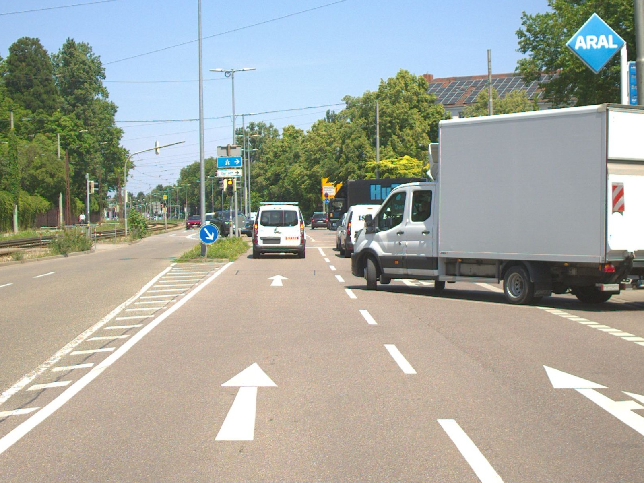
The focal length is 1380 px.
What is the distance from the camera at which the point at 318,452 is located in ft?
29.5

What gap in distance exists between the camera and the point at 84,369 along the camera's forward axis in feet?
44.9

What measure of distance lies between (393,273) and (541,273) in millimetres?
5070

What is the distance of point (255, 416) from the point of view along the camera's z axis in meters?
10.5

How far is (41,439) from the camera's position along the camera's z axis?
9.51 meters

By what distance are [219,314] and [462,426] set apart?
10.9 meters

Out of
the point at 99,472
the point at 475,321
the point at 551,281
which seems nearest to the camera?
the point at 99,472

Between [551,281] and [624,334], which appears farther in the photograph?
[551,281]

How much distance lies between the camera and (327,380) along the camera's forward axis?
42.7 ft

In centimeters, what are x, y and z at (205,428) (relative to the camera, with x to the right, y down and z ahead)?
(-84, 134, 995)

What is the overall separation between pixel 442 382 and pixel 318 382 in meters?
1.15

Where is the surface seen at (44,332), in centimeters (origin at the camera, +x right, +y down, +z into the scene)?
(-356, 116, 1764)

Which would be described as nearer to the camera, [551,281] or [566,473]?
[566,473]

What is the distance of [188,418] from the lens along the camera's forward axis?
1048 cm

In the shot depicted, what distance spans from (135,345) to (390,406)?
5.44m

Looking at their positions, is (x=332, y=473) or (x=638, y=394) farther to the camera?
(x=638, y=394)

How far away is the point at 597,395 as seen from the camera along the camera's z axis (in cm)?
1193

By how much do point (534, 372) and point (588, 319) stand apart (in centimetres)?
743

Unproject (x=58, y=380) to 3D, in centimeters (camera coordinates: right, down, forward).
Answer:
(-246, 129, 1286)

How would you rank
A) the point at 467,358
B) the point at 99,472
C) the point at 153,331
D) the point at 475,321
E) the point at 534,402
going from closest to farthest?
the point at 99,472 → the point at 534,402 → the point at 467,358 → the point at 153,331 → the point at 475,321

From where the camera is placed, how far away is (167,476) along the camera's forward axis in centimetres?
809

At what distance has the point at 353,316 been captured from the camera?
20.7m

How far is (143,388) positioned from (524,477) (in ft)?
16.1
